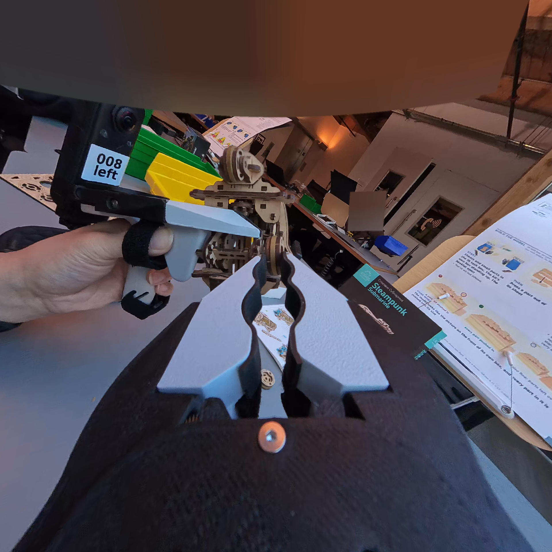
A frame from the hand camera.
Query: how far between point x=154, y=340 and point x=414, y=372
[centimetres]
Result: 8.3 centimetres
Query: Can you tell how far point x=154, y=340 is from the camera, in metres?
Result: 0.079 metres
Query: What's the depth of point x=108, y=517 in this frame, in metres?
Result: 0.040 metres
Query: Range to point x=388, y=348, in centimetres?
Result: 7.5 centimetres
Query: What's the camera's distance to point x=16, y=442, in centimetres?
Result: 16.7 centimetres
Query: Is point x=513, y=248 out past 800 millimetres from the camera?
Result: No
